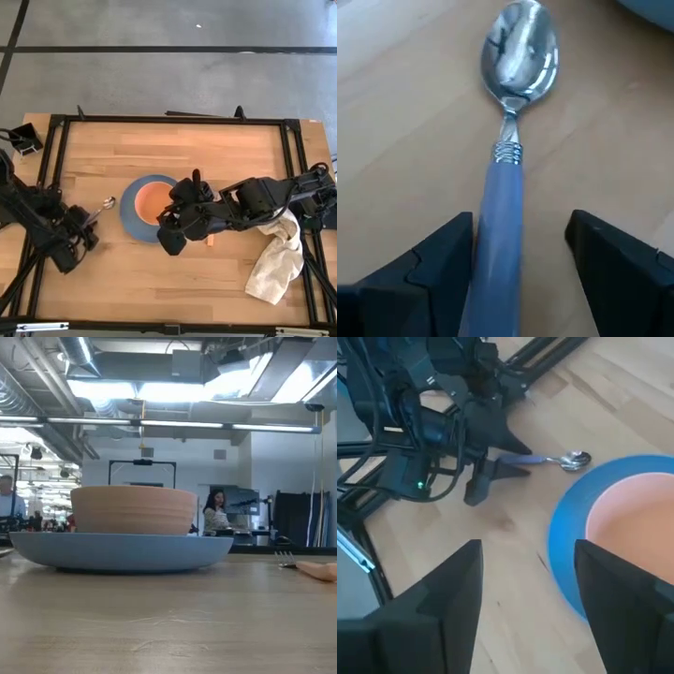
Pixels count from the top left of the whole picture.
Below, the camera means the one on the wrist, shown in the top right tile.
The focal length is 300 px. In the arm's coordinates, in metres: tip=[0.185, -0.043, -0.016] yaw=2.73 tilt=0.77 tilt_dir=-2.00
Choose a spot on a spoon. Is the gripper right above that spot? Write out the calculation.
Spoon: at (507, 140)
Spot straight below the gripper: (515, 224)
Error right in the image ≈ -0.003 m
Error up in the image ≈ 0.034 m
Image right, in the arm's axes = (cos(yaw), sin(yaw)) = (cos(2.73), sin(2.73)) = (-0.916, 0.400)
Image up, in the arm's axes = (-sin(yaw), cos(yaw)) = (-0.400, -0.916)
Move = error right × image right + error up × image up = -0.003 × (-0.916, 0.400) + 0.034 × (-0.400, -0.916) = (-0.011, -0.032) m
Target = tip + move = (0.185, -0.043) + (-0.011, -0.032) = (0.174, -0.075) m
Length of the move = √((-0.011)² + (-0.032)²) = 0.034 m
Lined up (within 0.02 m)? 0.034 ≥ 0.02, so no
